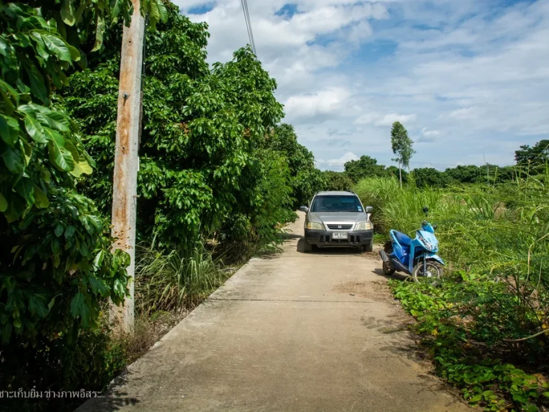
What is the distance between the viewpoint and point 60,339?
3459 mm

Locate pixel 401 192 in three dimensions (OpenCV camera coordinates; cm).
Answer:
(410, -44, 1472)

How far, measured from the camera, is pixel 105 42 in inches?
305

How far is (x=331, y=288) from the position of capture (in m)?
8.11

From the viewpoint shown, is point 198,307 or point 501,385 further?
point 198,307

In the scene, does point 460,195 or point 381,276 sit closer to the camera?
point 460,195

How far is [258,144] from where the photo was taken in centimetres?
1316

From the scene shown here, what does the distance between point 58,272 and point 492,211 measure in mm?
4652

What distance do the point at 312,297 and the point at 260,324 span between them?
5.56 feet

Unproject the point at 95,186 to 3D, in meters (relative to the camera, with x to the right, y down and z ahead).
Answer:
(-2.65, -0.28, 6.77)

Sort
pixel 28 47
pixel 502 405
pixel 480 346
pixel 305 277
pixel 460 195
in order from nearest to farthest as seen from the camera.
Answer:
pixel 28 47 < pixel 502 405 < pixel 480 346 < pixel 460 195 < pixel 305 277

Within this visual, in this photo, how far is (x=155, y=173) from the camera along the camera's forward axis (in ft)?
22.8

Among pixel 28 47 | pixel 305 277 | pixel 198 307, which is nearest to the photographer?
pixel 28 47

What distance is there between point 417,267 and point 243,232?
453 centimetres

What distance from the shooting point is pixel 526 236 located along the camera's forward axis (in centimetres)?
408

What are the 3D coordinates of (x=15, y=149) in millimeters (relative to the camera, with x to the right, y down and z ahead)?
(-1001, -218, 1764)

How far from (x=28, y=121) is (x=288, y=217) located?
1156 cm

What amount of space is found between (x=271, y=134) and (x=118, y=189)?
26.9 ft

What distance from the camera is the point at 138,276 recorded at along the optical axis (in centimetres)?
645

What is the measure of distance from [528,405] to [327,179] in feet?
53.1

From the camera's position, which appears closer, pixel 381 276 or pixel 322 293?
pixel 322 293

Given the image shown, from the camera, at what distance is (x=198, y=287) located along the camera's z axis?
7.24 metres

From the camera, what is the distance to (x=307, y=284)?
8484 mm
